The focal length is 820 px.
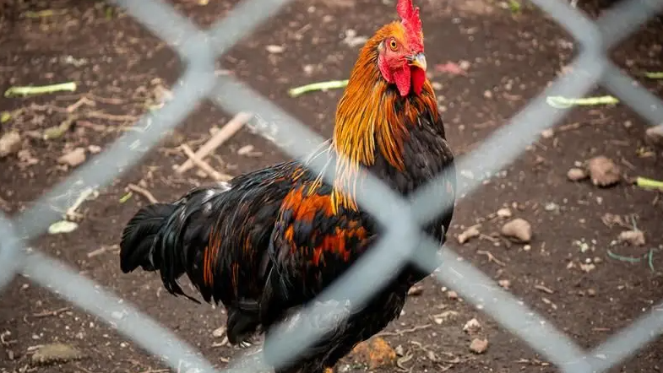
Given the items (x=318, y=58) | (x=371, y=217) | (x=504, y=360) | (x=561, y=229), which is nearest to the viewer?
(x=371, y=217)

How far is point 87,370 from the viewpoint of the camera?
284cm

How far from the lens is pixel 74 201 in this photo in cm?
360

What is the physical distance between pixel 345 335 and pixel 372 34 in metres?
2.51

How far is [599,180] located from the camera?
3568mm

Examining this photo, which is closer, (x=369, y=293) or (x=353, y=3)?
(x=369, y=293)

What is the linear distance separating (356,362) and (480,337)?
45 cm

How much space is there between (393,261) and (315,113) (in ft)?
5.92

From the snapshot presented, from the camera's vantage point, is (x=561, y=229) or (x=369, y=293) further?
(x=561, y=229)

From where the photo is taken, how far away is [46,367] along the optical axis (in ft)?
9.30

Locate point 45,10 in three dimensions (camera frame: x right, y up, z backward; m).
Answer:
(-1.69, 1.04, -4.86)

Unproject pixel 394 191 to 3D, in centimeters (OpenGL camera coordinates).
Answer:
(18, -2, -228)

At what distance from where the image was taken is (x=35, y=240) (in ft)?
11.2

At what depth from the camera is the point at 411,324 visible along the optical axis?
9.95ft

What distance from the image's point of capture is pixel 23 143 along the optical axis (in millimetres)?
3881

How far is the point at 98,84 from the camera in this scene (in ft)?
14.1

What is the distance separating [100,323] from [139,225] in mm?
606

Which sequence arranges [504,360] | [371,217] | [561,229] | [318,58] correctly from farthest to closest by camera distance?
[318,58]
[561,229]
[504,360]
[371,217]

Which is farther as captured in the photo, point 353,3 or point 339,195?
point 353,3

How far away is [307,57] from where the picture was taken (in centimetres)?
443

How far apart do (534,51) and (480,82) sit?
433mm

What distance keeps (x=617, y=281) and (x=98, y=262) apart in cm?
203

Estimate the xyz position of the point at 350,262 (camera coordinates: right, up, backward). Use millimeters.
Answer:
(55, -217, -2340)
